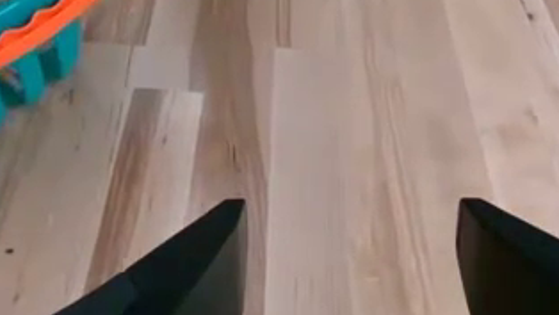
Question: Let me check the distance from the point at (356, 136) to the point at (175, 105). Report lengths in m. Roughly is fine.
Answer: 0.11

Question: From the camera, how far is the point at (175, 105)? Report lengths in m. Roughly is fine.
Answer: 0.36

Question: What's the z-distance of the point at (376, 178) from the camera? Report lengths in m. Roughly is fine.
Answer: 0.34

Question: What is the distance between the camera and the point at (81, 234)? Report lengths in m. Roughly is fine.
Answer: 0.30

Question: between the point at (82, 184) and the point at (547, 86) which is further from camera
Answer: point at (547, 86)

